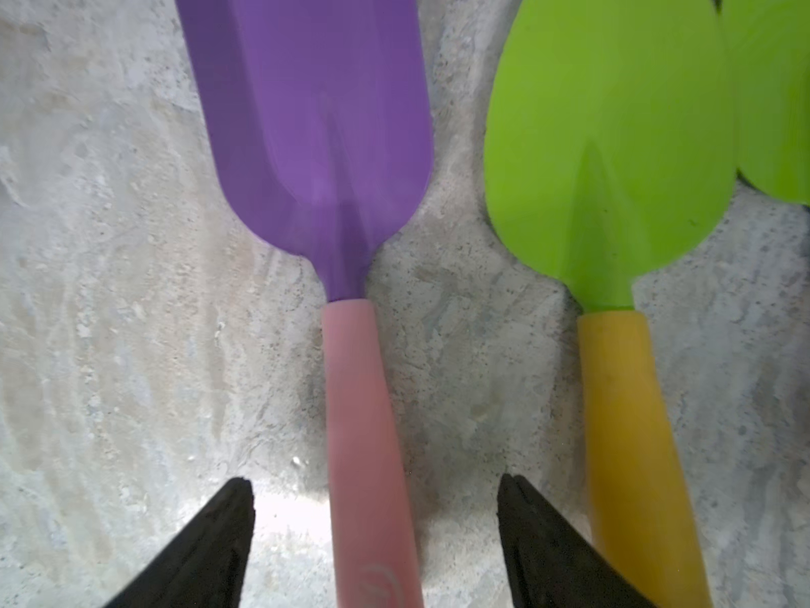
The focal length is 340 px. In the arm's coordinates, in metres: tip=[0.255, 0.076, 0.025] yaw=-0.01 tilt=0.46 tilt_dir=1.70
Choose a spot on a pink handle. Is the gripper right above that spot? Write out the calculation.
Pink handle: at (374, 549)
Spot straight below the gripper: (368, 496)
Error right in the picture ~ 0.002 m
Error up in the picture ~ -0.011 m
Picture right, in the arm's axes = (cos(yaw), sin(yaw)) = (cos(-0.01), sin(-0.01)) = (1.000, -0.010)
Picture up, in the arm's axes = (-sin(yaw), cos(yaw)) = (0.010, 1.000)
Move = error right * picture right + error up * picture up = 0.002 * (1.000, -0.010) + (-0.011) * (0.010, 1.000) = (0.002, -0.011) m
New position = tip + move = (0.255, 0.076) + (0.002, -0.011) = (0.257, 0.065) m
Length of the move = sqrt(0.002**2 + (-0.011)**2) = 0.011 m
Lined up (within 0.02 m)? 0.011 < 0.02, so yes
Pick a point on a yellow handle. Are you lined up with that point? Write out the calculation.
Yellow handle: at (641, 516)
Spot straight below the gripper: (368, 496)
Error right in the picture ~ 0.069 m
Error up in the picture ~ 0.001 m
Picture right, in the arm's axes = (cos(yaw), sin(yaw)) = (cos(-0.01), sin(-0.01)) = (1.000, -0.010)
Picture up, in the arm's axes = (-sin(yaw), cos(yaw)) = (0.010, 1.000)
Move = error right * picture right + error up * picture up = 0.069 * (1.000, -0.010) + 0.001 * (0.010, 1.000) = (0.069, 0.000) m
New position = tip + move = (0.255, 0.076) + (0.069, 0.000) = (0.324, 0.076) m
Length of the move = sqrt(0.069**2 + 0.000**2) = 0.069 m
Lined up (within 0.02 m)? 0.069 >= 0.02, so no
